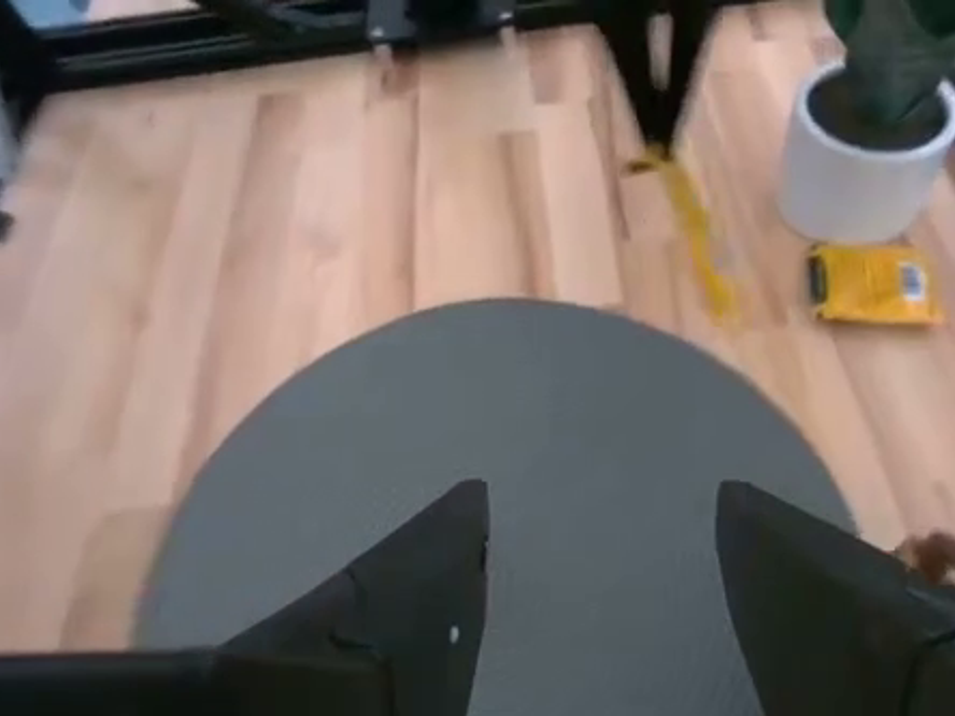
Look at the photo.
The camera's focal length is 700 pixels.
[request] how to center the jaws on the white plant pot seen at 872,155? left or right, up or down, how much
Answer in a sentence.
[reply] Correction is 6.8 inches right and 1.7 inches up.
